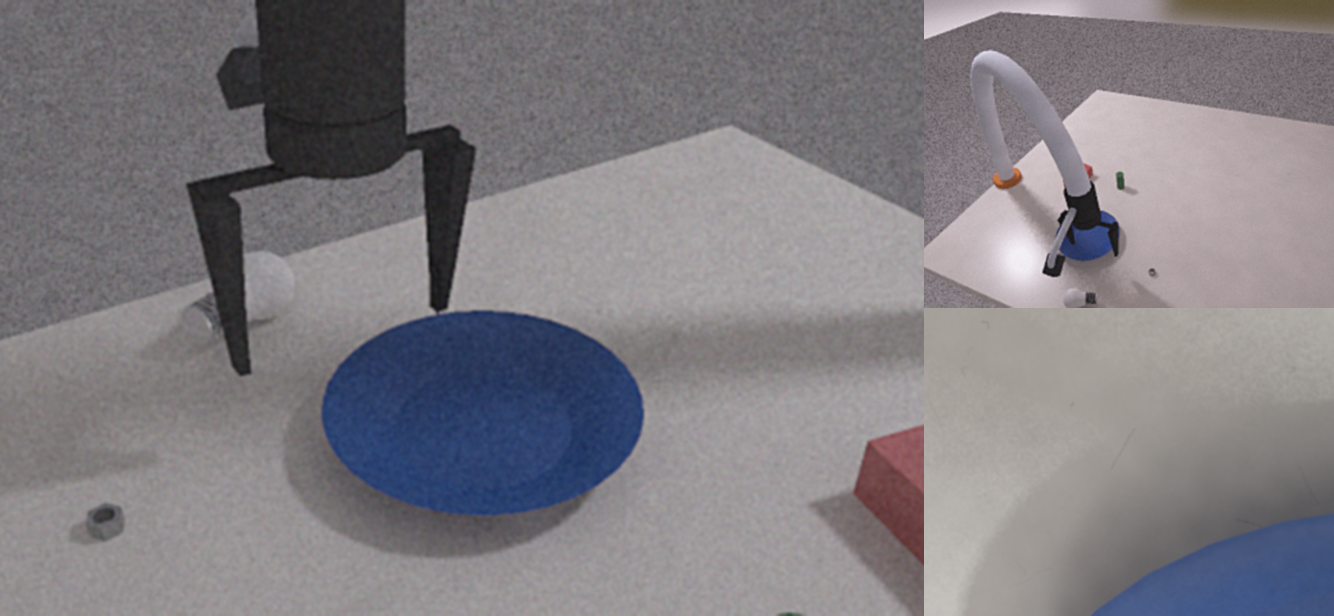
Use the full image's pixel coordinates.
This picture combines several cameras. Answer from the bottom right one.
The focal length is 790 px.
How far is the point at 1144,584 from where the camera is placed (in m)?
0.157

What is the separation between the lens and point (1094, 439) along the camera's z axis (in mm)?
167

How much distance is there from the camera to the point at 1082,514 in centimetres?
17.8

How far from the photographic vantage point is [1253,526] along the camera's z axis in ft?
0.574

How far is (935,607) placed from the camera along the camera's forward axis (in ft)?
0.649

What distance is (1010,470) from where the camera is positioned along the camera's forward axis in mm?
173

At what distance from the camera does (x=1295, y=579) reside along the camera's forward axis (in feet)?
0.559
